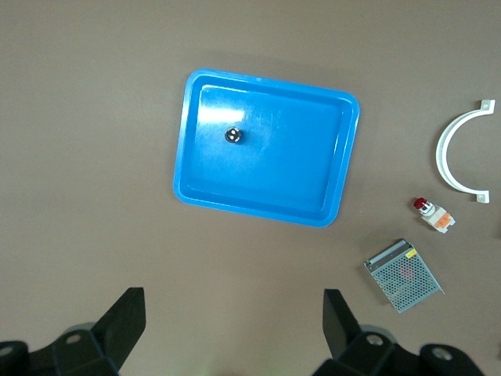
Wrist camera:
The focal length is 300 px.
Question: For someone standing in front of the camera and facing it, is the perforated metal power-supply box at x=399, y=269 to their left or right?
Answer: left

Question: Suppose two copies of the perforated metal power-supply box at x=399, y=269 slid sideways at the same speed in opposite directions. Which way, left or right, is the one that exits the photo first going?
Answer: right

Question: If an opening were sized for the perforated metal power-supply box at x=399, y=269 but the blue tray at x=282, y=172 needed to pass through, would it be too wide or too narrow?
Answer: too narrow

